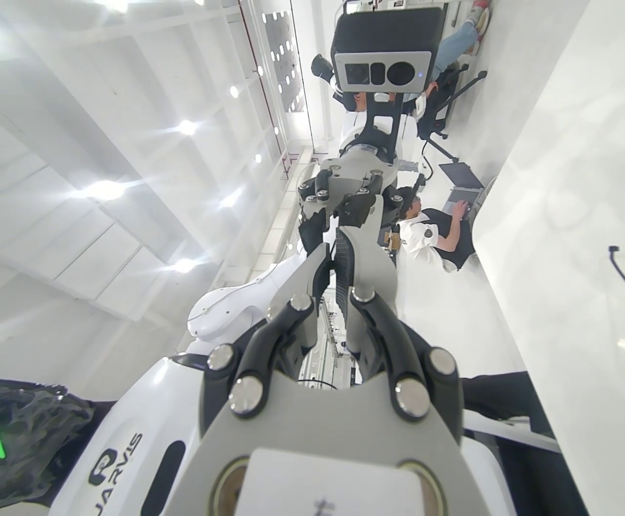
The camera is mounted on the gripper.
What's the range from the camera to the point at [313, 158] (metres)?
about 6.770 metres
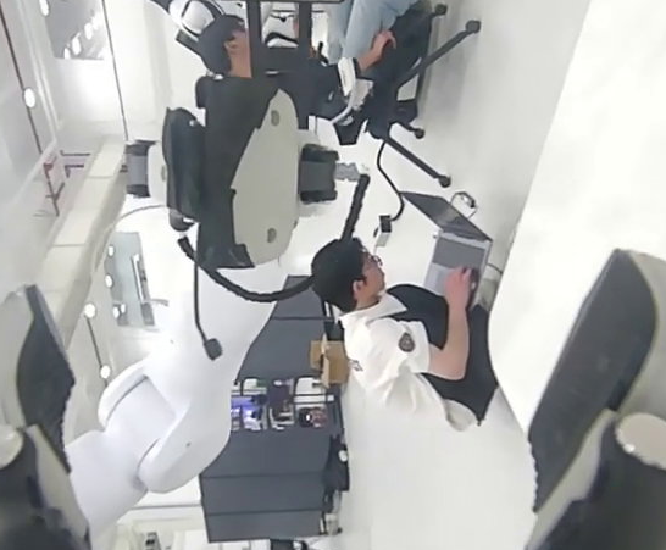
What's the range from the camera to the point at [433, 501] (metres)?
about 2.809 metres
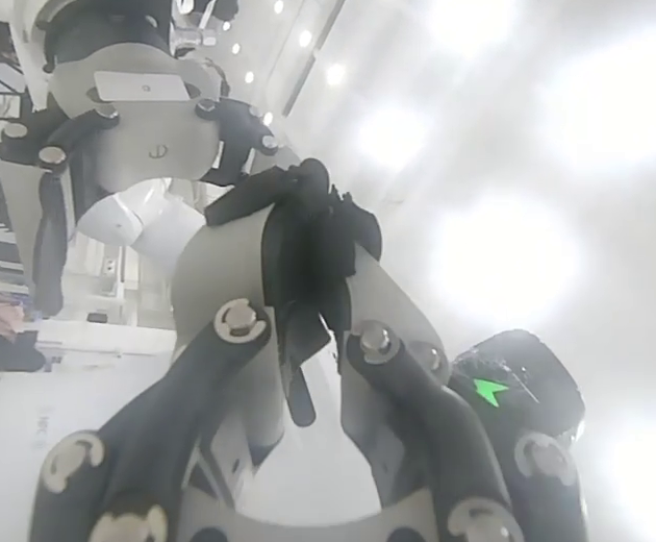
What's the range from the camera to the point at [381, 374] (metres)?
about 0.088 metres
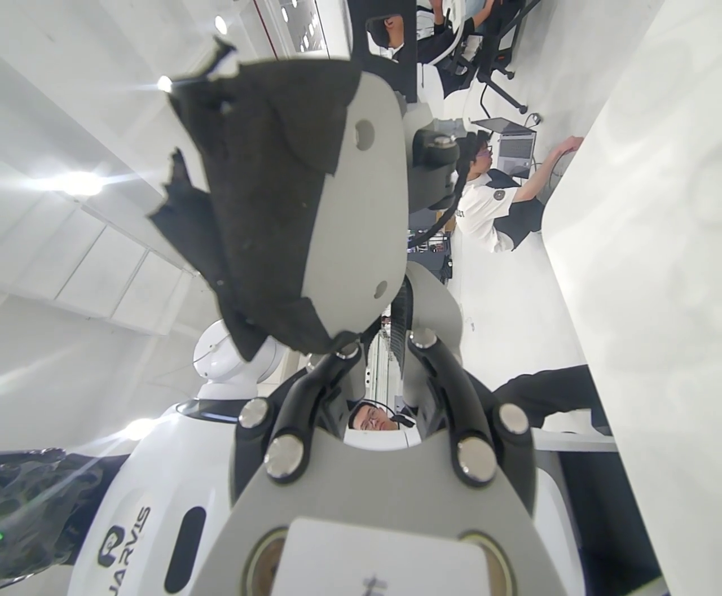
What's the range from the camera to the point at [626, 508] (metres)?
about 0.479 metres
